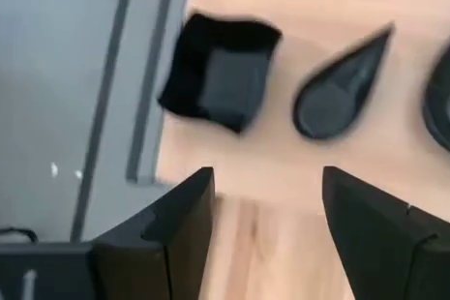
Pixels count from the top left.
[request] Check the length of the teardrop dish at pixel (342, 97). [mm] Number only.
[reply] 96
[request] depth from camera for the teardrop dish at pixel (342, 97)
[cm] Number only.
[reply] 23.2
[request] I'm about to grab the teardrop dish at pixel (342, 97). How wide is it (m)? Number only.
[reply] 0.037
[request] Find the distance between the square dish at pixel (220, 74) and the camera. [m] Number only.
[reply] 0.262
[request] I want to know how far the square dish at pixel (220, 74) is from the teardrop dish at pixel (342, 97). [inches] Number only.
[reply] 3.9
